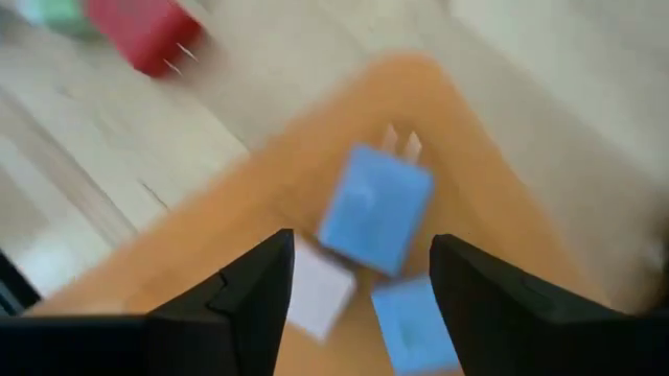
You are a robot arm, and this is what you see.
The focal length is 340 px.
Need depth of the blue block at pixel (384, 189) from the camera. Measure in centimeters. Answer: That's 17.1 centimeters.
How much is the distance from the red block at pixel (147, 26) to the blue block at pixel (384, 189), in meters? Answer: Around 0.165 meters, point to point.
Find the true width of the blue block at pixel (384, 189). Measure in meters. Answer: I'd estimate 0.045 meters.
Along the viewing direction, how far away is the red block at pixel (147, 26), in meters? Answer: Depth: 0.196 meters.
